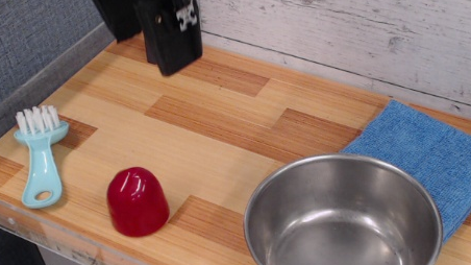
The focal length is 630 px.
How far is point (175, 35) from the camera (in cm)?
34.3
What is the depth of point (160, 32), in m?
0.324
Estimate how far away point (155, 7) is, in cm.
31.4
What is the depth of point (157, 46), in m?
0.333
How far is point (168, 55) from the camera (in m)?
0.337
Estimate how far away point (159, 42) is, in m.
0.329
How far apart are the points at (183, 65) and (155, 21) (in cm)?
4.2
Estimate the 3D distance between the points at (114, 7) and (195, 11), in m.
0.069
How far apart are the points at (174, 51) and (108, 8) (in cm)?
5.7
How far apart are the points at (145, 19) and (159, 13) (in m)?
0.009
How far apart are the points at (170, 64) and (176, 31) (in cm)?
1.8
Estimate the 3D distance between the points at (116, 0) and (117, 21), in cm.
1.3
